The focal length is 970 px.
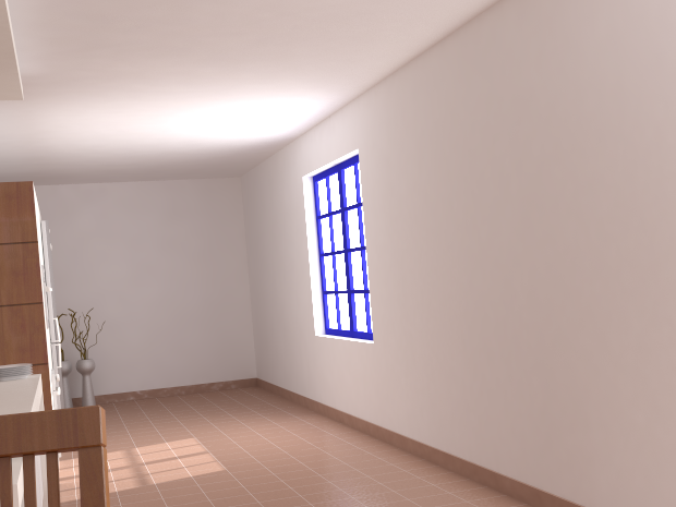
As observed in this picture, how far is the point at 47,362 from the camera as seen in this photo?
646 cm

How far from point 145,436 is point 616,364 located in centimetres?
526

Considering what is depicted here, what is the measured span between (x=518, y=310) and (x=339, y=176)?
3.45 metres

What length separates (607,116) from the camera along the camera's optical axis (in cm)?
387

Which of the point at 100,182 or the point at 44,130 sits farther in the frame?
the point at 100,182

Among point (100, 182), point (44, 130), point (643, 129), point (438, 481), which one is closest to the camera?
point (643, 129)

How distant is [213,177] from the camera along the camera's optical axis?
11.4 metres

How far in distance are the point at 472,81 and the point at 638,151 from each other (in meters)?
1.58

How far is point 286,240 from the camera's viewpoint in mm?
9572

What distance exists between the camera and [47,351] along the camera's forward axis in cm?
646

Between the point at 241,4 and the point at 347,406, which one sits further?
the point at 347,406

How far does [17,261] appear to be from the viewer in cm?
644

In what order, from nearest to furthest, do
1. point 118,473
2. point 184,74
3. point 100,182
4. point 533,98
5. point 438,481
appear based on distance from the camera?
point 533,98
point 438,481
point 184,74
point 118,473
point 100,182

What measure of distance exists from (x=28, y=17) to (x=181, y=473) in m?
3.17

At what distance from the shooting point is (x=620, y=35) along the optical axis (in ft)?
12.3

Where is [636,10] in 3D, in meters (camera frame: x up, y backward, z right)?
(0.92, -3.64, 1.13)

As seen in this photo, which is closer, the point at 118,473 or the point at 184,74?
the point at 184,74

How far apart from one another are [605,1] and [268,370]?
25.0 feet

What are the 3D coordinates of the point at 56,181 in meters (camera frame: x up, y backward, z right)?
(0.78, -10.78, -3.05)

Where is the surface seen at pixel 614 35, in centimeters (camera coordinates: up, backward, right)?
(86, -379, 109)

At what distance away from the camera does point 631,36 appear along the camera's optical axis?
367 cm

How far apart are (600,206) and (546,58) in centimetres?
78

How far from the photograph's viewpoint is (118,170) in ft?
33.5
